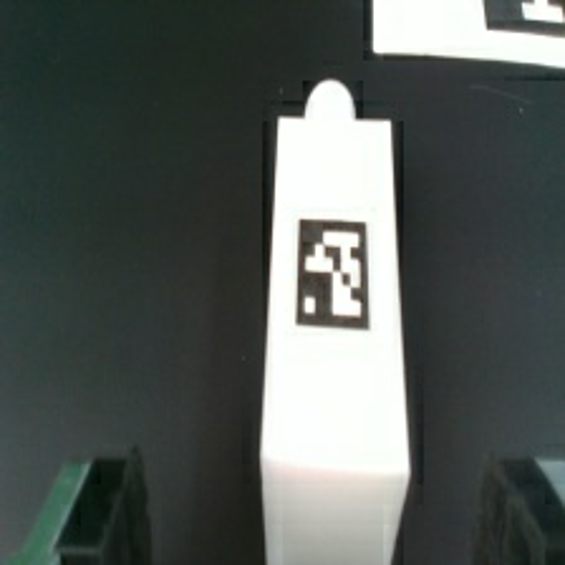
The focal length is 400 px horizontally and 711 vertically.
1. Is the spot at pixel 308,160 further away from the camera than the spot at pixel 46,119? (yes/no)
no
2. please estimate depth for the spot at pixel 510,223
approx. 15.3 cm
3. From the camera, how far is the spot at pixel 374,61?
approx. 18.2 cm
